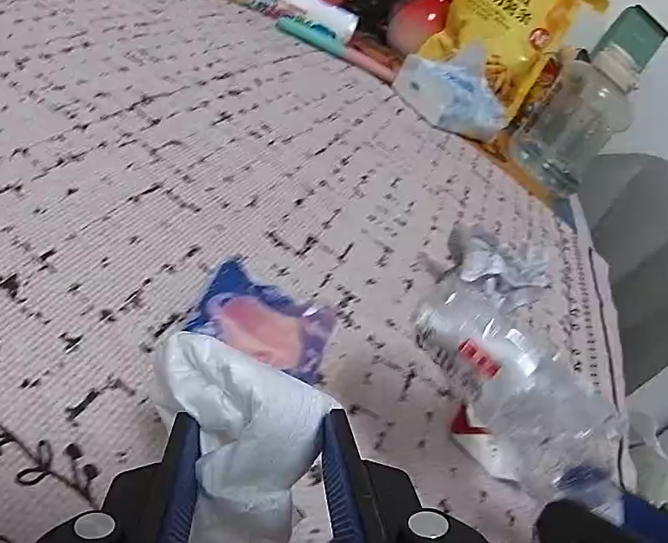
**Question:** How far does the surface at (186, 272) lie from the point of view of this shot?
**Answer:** about 0.234 metres

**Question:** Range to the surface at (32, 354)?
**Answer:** about 0.164 metres

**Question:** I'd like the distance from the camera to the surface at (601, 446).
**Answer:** about 0.176 metres

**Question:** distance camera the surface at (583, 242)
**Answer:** about 0.637 metres

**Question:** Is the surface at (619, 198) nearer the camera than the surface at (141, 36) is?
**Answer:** no

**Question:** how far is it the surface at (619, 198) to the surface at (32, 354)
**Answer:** about 1.071 metres

